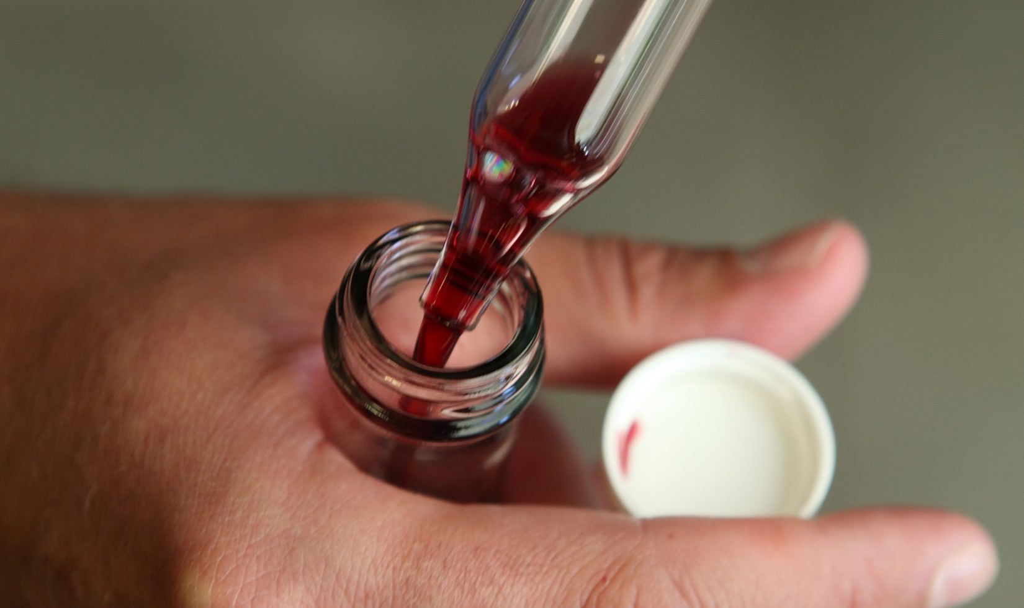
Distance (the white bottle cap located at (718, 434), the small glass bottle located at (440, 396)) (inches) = 2.2
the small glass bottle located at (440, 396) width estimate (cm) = 3.0
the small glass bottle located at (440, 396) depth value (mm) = 153
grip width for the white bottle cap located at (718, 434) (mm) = 30
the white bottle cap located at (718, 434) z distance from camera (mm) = 195
